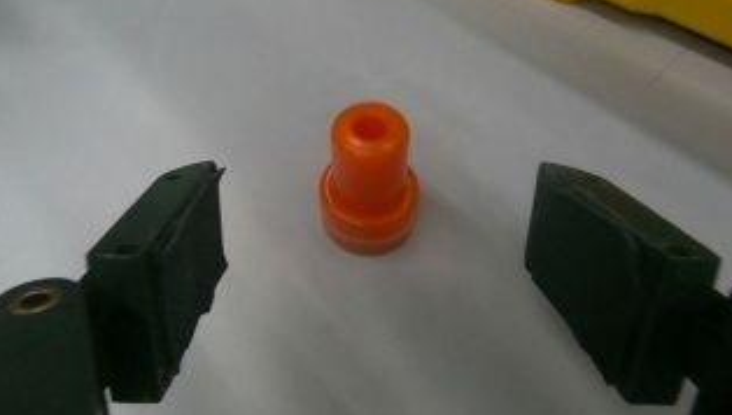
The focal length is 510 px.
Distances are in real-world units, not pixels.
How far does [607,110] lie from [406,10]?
3.19 inches

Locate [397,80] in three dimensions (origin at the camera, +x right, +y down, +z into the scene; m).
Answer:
(0.011, -0.043, 0.172)

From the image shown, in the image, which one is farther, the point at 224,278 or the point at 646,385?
the point at 224,278

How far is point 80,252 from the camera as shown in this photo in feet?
0.435

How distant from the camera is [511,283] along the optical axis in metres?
0.131

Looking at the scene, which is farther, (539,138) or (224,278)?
(539,138)

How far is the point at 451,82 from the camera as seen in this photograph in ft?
0.563

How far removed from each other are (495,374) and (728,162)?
9.9cm

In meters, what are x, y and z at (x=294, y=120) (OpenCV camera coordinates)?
(-0.023, -0.028, 0.161)

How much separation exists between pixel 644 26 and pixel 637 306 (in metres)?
0.151

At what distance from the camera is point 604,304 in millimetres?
84

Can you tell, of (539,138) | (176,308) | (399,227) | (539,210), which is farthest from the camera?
(539,138)

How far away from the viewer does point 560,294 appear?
9.6cm

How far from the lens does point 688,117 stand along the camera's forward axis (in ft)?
0.539

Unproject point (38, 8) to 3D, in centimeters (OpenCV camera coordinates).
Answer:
(-13.2, -8.0, 19.1)

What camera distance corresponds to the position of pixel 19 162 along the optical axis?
149 mm

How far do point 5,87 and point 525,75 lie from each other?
0.592 ft

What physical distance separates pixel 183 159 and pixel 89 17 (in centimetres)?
8.9

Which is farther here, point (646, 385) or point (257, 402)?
point (257, 402)

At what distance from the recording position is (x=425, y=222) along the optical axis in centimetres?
14.1

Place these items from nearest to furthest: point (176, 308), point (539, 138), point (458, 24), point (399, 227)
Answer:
point (176, 308), point (399, 227), point (539, 138), point (458, 24)

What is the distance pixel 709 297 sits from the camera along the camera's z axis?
0.075m

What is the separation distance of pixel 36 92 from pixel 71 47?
0.024 meters
